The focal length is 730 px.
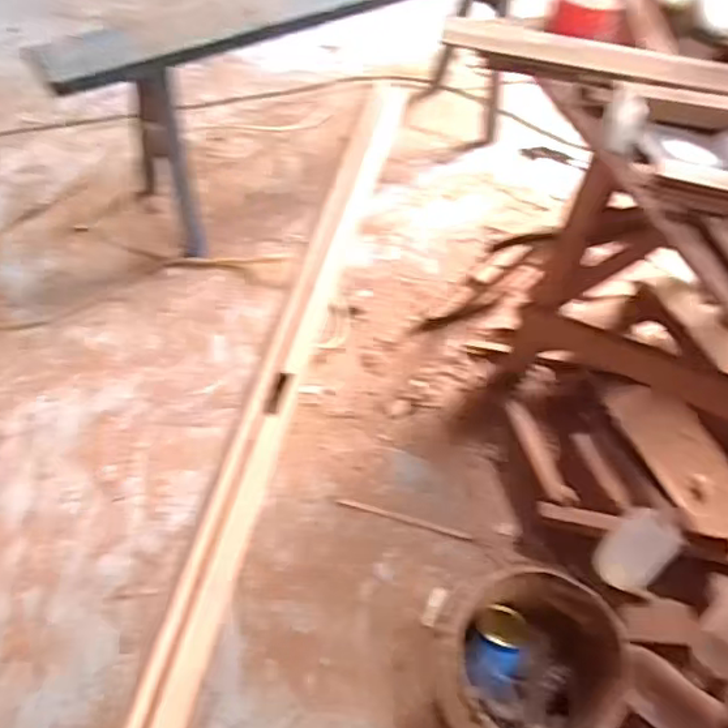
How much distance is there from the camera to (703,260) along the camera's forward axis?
90.1cm

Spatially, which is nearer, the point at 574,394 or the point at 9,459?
the point at 9,459

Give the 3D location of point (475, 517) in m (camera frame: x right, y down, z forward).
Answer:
(0.218, 0.300, 1.452)

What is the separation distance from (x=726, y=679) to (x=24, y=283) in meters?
1.643

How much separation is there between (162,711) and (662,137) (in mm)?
988

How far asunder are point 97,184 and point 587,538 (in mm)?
1414

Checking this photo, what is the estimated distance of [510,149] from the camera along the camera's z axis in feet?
6.652

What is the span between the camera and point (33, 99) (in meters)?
2.028

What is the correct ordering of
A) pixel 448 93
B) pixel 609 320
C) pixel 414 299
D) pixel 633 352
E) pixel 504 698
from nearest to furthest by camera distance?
pixel 504 698, pixel 633 352, pixel 609 320, pixel 414 299, pixel 448 93

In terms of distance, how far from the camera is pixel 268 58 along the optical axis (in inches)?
87.59

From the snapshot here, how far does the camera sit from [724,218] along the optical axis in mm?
917

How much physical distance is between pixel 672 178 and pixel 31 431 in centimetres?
125.5

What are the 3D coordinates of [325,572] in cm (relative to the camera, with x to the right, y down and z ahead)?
(-7.1, 38.3, 136.2)

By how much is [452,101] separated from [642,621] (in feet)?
4.891

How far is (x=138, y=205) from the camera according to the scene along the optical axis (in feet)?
6.031

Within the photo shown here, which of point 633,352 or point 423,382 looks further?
point 423,382

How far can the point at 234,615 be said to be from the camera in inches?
50.74

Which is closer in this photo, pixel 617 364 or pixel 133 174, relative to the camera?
pixel 617 364

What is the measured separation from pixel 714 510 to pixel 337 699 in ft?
2.688

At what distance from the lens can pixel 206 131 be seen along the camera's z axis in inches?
77.30

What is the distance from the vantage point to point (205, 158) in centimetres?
198.4

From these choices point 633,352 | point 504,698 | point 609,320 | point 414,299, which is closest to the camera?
point 504,698

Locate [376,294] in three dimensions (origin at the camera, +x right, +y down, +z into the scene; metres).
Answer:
(0.029, -0.165, 1.731)
